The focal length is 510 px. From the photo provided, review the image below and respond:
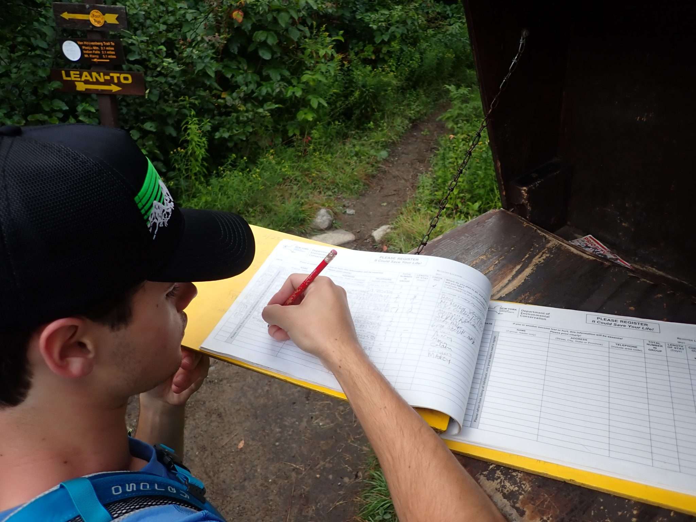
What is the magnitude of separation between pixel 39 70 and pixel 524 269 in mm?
3089

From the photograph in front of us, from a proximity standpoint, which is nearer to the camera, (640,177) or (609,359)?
(609,359)

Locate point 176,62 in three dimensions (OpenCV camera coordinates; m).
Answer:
(-1.25, -1.45, 3.71)

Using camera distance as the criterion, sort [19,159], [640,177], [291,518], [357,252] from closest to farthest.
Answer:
[19,159], [357,252], [640,177], [291,518]

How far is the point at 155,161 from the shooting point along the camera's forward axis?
355 cm

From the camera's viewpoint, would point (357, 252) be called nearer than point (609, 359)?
No

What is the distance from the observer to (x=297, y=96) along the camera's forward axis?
167 inches

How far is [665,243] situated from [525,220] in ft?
1.46

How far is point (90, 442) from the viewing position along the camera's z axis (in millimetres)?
784

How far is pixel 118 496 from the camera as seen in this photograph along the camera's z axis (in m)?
0.71

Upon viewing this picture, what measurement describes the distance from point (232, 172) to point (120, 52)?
106 centimetres

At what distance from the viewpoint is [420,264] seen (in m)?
1.19

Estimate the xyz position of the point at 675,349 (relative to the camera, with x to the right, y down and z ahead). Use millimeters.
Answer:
(654, 176, 1014)

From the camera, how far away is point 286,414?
2.42 metres

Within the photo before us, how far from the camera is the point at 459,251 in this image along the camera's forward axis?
1.46 m

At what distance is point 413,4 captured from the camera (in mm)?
5891

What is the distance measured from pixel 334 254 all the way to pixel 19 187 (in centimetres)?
68

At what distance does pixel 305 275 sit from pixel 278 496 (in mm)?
1346

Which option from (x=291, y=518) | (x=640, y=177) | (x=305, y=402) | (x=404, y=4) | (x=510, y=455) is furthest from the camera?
(x=404, y=4)

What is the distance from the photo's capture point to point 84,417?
769mm

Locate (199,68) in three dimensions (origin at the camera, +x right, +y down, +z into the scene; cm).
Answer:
(-108, -139, 367)

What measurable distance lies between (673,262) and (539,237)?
0.48 m

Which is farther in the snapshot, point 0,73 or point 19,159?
point 0,73
